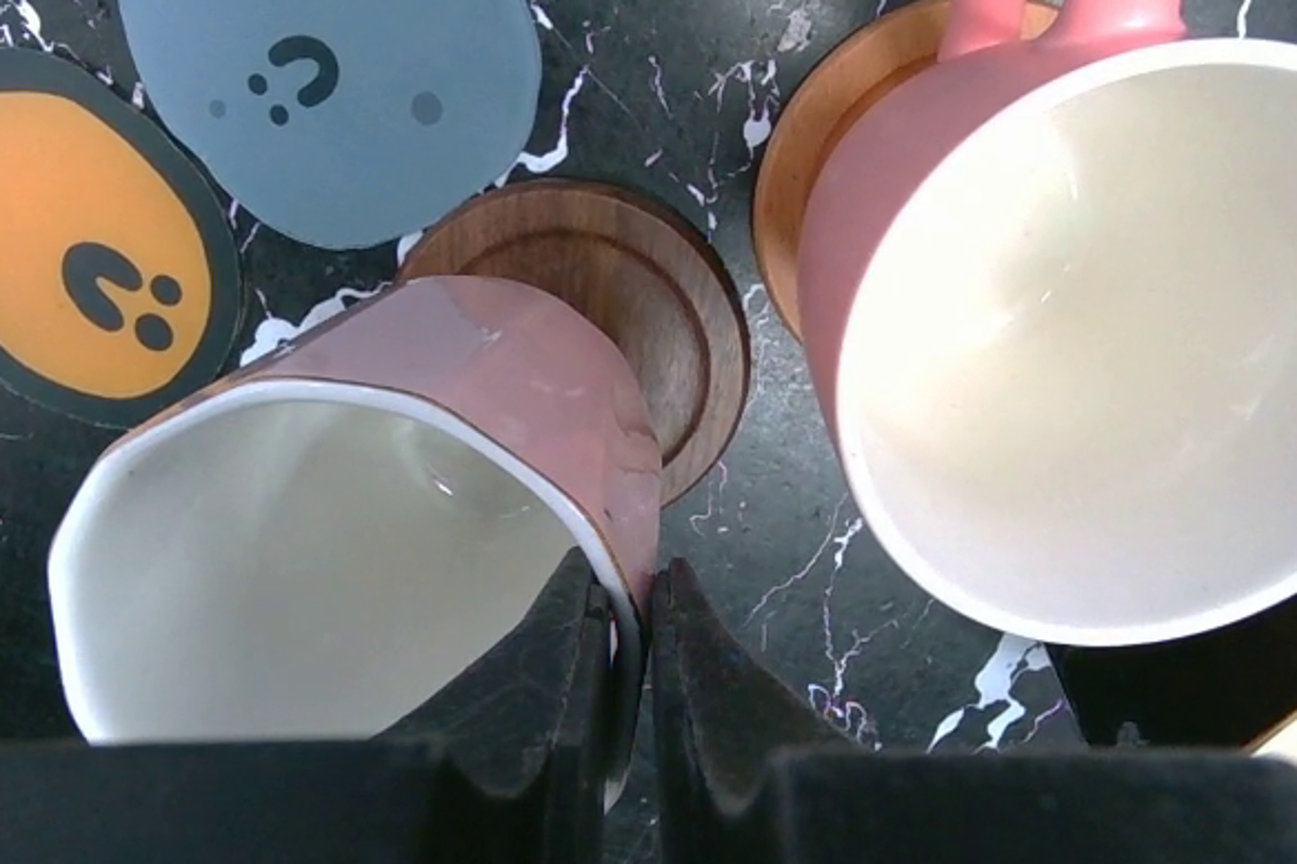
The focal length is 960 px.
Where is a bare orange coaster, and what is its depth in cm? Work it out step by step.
Location: (887, 52)
Opposite edges: (764, 278), (895, 11)
Size in pixels = √((895 - 764)² + (278 - 11)²) = 297 px
Real size ≈ 6.1 cm
Distance = focal length · real size / size in pixels = 960 · 6.1 / 297 = 19.7 cm
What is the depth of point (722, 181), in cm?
21.9
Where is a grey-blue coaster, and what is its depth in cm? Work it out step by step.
Location: (332, 36)
Opposite edges: (145, 84), (538, 84)
Size in pixels = 538 - 145 = 393 px
Real size ≈ 8.8 cm
Distance = focal length · real size / size in pixels = 960 · 8.8 / 393 = 21.5 cm
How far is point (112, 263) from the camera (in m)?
0.232
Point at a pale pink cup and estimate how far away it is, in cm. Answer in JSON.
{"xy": [1149, 243], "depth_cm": 17.6}
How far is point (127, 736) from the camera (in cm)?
13.7
